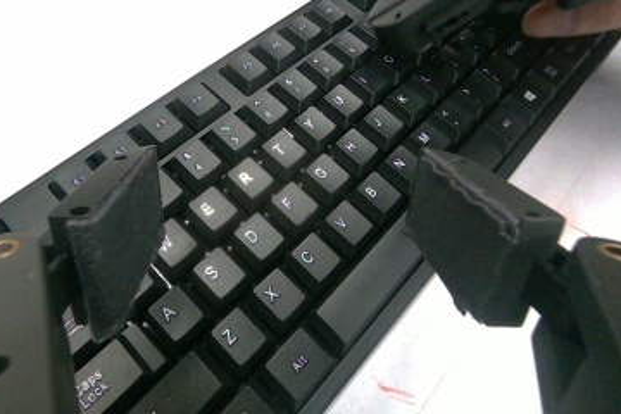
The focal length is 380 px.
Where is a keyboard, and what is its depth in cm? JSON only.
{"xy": [288, 273], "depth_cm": 13.2}
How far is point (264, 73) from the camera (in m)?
0.165
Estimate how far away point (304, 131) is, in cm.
15.3
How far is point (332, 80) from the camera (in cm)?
16.7
